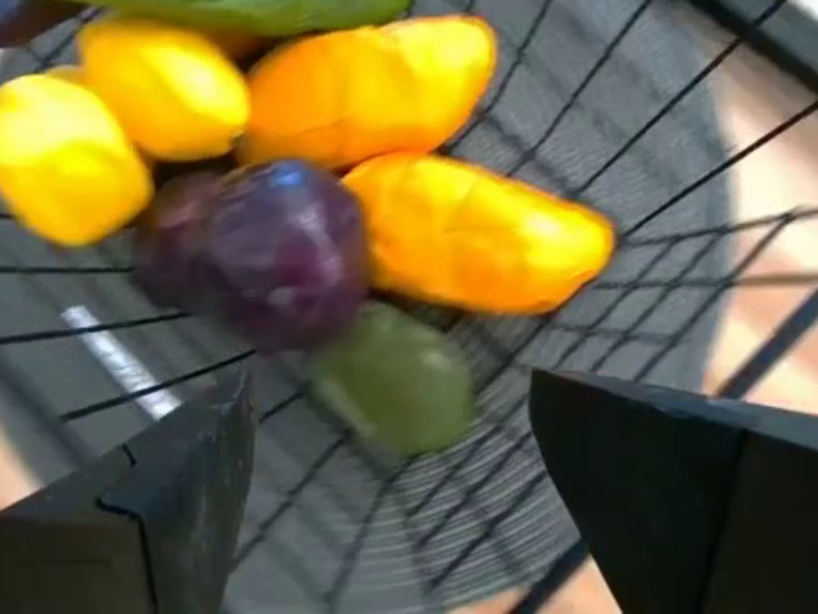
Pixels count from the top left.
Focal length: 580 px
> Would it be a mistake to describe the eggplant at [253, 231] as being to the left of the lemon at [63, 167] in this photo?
yes
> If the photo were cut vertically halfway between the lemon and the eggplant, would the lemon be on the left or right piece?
left
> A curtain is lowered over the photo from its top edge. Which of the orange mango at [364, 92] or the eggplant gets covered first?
the orange mango
